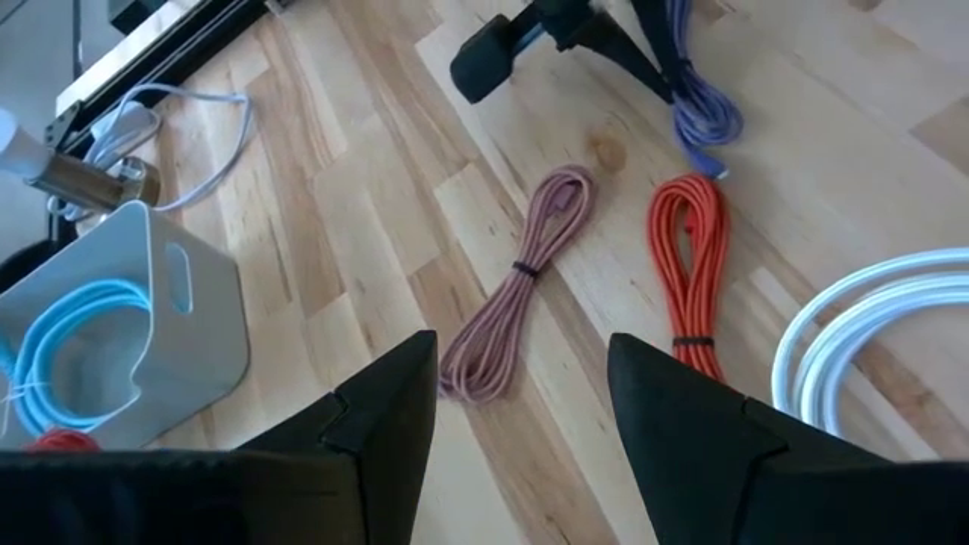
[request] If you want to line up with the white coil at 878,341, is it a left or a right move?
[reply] Right.
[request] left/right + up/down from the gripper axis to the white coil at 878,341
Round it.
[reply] 7 inches to the right; 2 inches down.
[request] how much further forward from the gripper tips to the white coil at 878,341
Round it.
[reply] About 4 inches.
